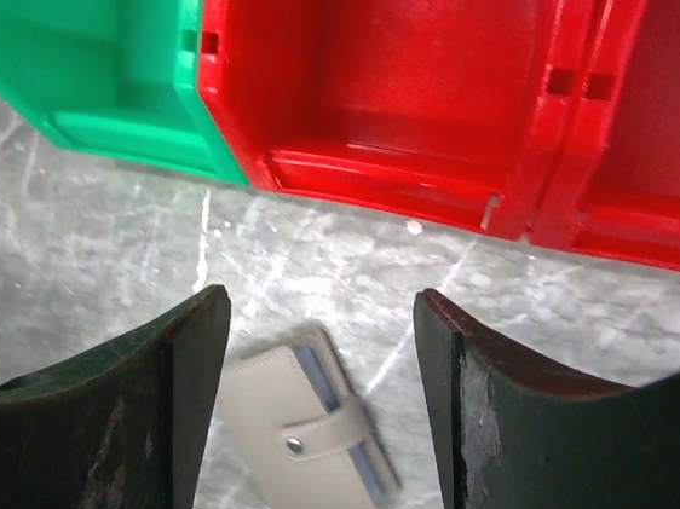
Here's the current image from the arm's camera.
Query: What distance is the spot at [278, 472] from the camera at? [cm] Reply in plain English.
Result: Along the camera's viewing axis, the spot at [278, 472] is 27.9 centimetres out.
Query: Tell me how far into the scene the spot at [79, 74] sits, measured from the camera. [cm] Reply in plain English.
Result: Looking through the camera, the spot at [79, 74] is about 24.4 centimetres away.
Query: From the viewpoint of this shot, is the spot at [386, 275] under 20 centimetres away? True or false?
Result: False.
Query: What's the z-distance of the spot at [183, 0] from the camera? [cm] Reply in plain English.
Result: The camera sees the spot at [183, 0] at a depth of 15.9 centimetres.
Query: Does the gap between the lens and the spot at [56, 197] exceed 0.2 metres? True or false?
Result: True.
